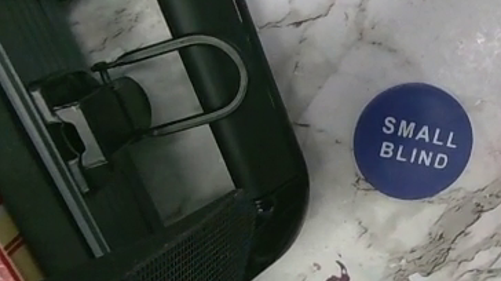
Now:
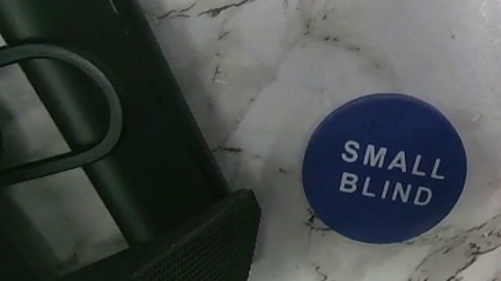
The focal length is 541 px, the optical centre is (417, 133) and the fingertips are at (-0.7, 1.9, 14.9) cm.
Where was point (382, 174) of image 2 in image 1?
[411, 143]
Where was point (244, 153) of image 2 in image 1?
[311, 128]
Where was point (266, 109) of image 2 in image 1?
[329, 94]
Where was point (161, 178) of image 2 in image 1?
[261, 136]
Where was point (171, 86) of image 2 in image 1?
[268, 74]
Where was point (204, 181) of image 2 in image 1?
[286, 145]
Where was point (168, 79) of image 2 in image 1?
[267, 69]
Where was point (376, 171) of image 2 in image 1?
[407, 141]
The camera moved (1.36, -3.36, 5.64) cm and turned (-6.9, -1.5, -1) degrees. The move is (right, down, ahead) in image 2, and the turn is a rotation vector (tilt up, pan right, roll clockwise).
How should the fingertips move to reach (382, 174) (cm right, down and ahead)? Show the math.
Match in image 1: (411, 143)
Lens distortion: small
Without the rotation = (411, 143) rotated by (6.9, 1.5, 1) degrees = (426, 78)
Parallax in y = 78 - 174 = -96 px
Pixels from centre = 78 - 133 = -55 px
Depth = (focal length × move down - pixels from centre × move ahead) / parallax = (541 × (-3.36) - (-55) × 5.64) / (-96) = (-1817.76 - (-310.2)) / (-96) = -1507.56 / (-96) = 15.7 cm
Right of the camera = (x - centre x) × depth / focal length = (382 - 417) × 15.7 / 541 = -1.0 cm
Down from the camera = (y - centre y) × depth / focal length = (174 - 133) × 15.7 / 541 = 1.2 cm
Offset = (right, down, depth) - fingertips = (-1.0, 1.2, 15.7) - (-0.7, 1.9, 14.9) = (-0.3, -0.7, 0.8) cm
Between the fingers? maybe
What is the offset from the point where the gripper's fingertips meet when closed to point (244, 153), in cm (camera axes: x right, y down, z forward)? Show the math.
Match in image 1: (311, 128)
Lens distortion: small
Without the rotation = (311, 128) rotated by (6.9, 1.5, 1) degrees = (325, 61)
Parallax in y = 61 - 153 = -92 px
Pixels from centre = 61 - 133 = -72 px
Depth = (focal length × move down - pixels from centre × move ahead) / parallax = (541 × (-3.36) - (-72) × 5.64) / (-92) = (-1817.76 - (-406.08)) / (-92) = -1411.68 / (-92) = 15.3 cm
Right of the camera = (x - centre x) × depth / focal length = (244 - 417) × 15.3 / 541 = -4.9 cm
Down from the camera = (y - centre y) × depth / focal length = (153 - 133) × 15.3 / 541 = 0.6 cm
Offset = (right, down, depth) - fingertips = (-4.9, 0.6, 15.3) - (-0.7, 1.9, 14.9) = (-4.2, -1.3, 0.4) cm
Between the fingers? maybe
